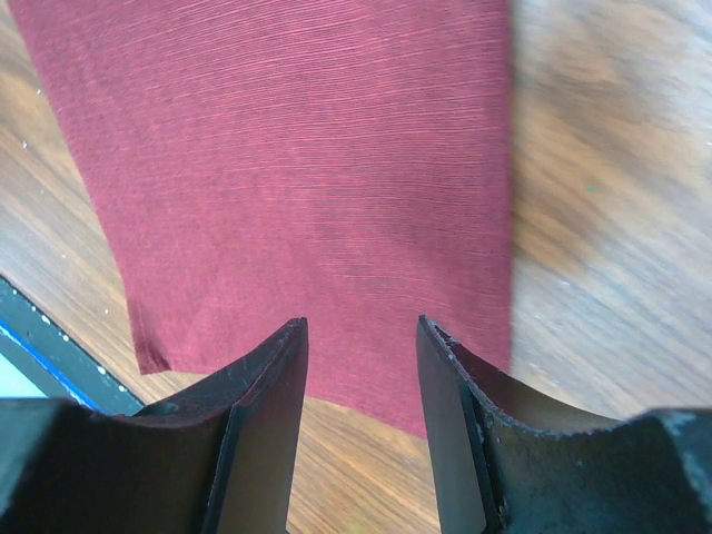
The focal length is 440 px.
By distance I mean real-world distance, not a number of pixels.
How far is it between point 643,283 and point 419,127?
0.10 meters

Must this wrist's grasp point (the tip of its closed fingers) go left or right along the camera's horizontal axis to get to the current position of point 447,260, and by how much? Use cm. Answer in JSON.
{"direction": "right", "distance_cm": 3.6}

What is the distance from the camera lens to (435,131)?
163 mm

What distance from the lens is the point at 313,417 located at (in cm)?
27.1

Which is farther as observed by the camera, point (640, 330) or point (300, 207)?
point (300, 207)

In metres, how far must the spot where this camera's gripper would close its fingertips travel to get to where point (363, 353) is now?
0.08

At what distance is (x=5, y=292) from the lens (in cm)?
37.8

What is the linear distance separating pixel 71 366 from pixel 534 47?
429 millimetres

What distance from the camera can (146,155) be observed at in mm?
231

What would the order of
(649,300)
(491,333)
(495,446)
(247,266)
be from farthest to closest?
1. (247,266)
2. (491,333)
3. (649,300)
4. (495,446)

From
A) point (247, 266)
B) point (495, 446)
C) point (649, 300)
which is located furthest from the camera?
point (247, 266)

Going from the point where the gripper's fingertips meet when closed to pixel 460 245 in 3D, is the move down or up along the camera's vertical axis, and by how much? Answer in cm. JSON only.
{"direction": "up", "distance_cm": 3.0}

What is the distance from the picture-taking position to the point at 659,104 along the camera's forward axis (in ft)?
0.43

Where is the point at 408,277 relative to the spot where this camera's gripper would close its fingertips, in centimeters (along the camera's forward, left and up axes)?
(4.7, -2.1, 1.6)

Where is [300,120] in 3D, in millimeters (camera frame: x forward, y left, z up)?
(184, 27, 65)

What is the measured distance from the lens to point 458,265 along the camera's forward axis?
183 mm

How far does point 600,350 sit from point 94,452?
0.589 ft

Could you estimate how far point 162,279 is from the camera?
0.27 m

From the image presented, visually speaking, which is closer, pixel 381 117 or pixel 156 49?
pixel 381 117

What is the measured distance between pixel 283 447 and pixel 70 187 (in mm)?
257

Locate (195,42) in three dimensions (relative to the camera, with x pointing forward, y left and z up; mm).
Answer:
(189, 74, 101)

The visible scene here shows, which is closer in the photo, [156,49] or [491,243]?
[491,243]

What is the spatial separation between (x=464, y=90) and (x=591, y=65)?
0.04m

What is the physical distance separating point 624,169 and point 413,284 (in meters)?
0.09

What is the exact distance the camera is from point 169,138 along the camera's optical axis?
21.8 centimetres

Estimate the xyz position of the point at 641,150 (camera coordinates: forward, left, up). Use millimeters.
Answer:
(138, -88, 39)

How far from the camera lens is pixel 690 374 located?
0.533 feet
